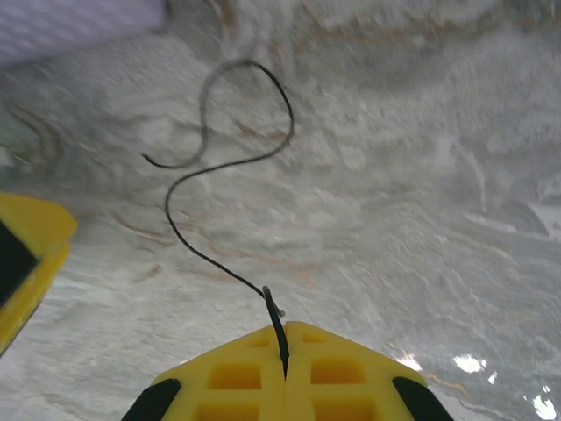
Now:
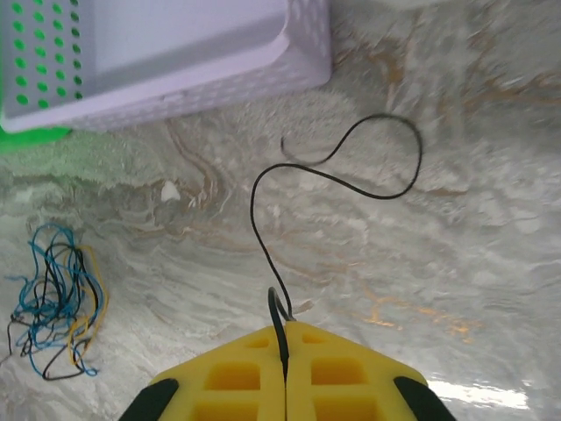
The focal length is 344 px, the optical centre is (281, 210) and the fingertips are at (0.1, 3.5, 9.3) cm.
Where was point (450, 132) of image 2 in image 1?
[283, 73]
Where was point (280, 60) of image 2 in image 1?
out of view
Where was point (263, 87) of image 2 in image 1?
[94, 32]
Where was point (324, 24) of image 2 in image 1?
out of view
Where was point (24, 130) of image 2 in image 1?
out of view
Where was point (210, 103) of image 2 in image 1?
[30, 46]
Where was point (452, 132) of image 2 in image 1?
[285, 74]
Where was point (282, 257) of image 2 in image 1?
[127, 220]
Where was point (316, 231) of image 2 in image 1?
[159, 188]
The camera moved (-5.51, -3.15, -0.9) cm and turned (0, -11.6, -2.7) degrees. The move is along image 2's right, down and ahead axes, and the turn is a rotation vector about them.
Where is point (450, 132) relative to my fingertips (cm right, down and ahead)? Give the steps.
In image 1: (283, 73)
Lens distortion: small
Without the rotation = (283, 73) rotated by (0, 11.6, 2.7) degrees = (360, 72)
Parallax in x = 360 − 450 = -90 px
Pixels from centre = 360 − 281 = 79 px
Depth = (focal length × move right − pixels from centre × move ahead) ÷ parallax = (344 × (-5.51) − 79 × (-0.9)) ÷ (-90) = (-1895.44 − (-71.1)) ÷ (-90) = -1824.34 ÷ (-90) = 20.3 cm
Right of the camera ≈ 10.1 cm
Down from the camera ≈ -4.7 cm
From the fingertips = (right, down, depth) − fingertips = (10.1, -4.7, 20.3) − (0.1, 3.5, 9.3) = (10.0, -8.2, 11.0) cm
Would the fingertips close on that exact spot? no
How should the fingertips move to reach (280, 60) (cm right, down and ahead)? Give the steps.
In image 1: out of view, so can't triangulate
Depth by eye ≈ 15.7 cm
Right of the camera = (x − centre x) × depth ÷ focal length = (280 − 281) × 15.7 ÷ 344 = 0.0 cm
Down from the camera = (y − centre y) × depth ÷ focal length = (60 − 210) × 15.7 ÷ 344 = -6.8 cm
From the fingertips = (right, down, depth) − fingertips = (0.0, -6.8, 15.7) − (0.1, 3.5, 9.3) = (-0.1, -10.3, 6.4) cm
Would the fingertips close on that exact spot? no
